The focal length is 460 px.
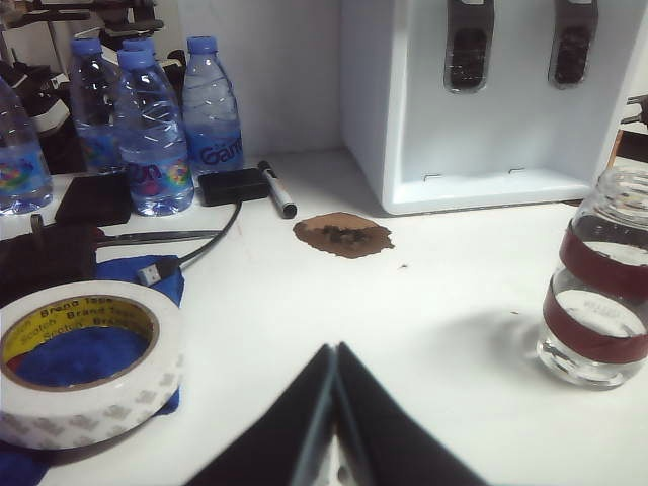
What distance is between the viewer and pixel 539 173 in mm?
535

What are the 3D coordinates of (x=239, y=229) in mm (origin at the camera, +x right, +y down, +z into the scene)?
(-98, -16, 484)

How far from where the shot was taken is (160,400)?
10.78 inches

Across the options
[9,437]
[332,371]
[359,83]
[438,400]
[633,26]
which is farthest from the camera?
[359,83]

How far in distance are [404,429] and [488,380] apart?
0.269 metres

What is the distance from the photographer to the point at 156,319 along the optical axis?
0.302 metres

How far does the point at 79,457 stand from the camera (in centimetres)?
27.4

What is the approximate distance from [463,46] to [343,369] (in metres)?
0.391

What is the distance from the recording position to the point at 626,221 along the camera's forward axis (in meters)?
0.249

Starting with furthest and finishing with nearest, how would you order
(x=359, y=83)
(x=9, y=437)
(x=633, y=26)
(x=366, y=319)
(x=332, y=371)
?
(x=359, y=83) → (x=633, y=26) → (x=366, y=319) → (x=9, y=437) → (x=332, y=371)

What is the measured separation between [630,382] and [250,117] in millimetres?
530

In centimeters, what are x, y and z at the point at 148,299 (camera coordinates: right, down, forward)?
(-12.7, 3.8, 31.7)

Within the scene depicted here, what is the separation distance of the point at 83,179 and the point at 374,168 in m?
0.350

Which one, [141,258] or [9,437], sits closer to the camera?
[9,437]

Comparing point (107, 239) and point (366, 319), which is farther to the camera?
point (107, 239)

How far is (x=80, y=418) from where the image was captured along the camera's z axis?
0.829 ft

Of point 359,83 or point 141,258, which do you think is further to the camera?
point 359,83

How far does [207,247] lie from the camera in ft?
1.460

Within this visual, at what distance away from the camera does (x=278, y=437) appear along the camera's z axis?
0.067 meters

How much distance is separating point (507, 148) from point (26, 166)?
53.7cm

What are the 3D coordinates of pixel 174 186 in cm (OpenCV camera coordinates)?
(-17.2, -6.3, 50.1)

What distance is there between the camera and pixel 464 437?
10.96 inches

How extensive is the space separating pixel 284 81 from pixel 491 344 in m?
0.447
